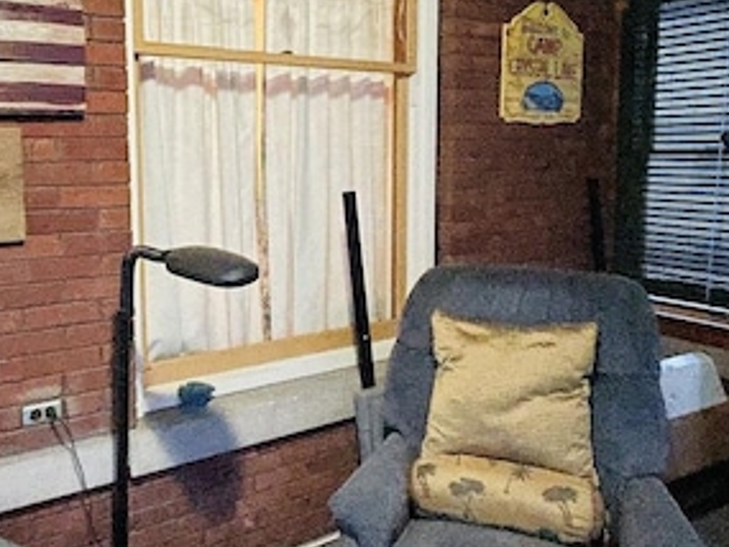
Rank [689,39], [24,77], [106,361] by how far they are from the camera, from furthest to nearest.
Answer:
[689,39] > [106,361] > [24,77]

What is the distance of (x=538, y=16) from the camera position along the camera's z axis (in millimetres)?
3328

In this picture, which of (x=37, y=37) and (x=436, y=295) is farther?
(x=436, y=295)

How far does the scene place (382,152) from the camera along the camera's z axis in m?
2.99

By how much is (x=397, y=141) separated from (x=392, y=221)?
383 millimetres

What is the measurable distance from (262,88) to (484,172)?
1.30m

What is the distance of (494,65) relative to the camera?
321 centimetres

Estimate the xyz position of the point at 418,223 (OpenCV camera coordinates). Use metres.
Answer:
(0.22, -0.26, 3.09)

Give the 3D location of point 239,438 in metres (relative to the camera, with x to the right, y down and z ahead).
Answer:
(-0.51, 0.63, 2.44)

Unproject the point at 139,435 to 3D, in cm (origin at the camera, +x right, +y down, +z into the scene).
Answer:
(-82, 57, 219)

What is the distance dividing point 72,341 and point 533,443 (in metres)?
1.50

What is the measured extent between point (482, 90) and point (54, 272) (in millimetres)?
2212

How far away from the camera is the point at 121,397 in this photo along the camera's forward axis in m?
1.90

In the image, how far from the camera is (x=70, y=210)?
1.98m

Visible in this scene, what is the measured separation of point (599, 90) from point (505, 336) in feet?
7.44

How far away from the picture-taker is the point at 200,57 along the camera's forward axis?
2.28 m

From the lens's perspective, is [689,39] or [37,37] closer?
[37,37]

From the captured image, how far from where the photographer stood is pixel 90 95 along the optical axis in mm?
1970

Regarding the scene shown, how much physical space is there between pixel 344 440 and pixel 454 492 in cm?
99

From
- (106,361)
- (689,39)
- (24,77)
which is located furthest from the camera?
(689,39)

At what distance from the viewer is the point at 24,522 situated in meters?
2.01

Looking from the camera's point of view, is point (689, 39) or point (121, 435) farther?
point (689, 39)

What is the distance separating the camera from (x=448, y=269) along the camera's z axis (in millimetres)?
2359
